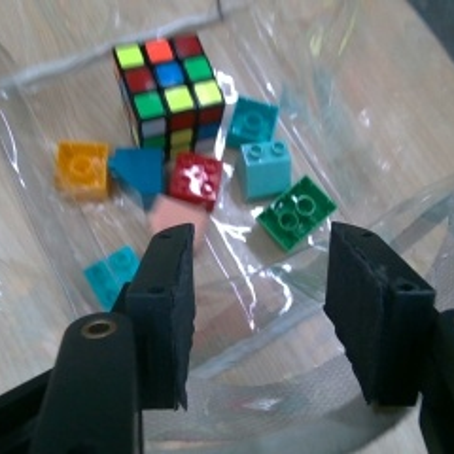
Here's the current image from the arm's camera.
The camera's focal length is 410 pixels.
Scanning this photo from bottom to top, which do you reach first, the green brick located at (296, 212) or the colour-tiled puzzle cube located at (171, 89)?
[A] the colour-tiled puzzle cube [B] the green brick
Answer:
B
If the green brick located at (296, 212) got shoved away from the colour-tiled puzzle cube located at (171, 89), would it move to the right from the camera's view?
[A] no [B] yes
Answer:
B
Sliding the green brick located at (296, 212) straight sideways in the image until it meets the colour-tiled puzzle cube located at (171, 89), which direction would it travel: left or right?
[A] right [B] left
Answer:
B
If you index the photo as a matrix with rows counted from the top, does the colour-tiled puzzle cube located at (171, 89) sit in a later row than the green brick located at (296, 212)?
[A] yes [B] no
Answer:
B
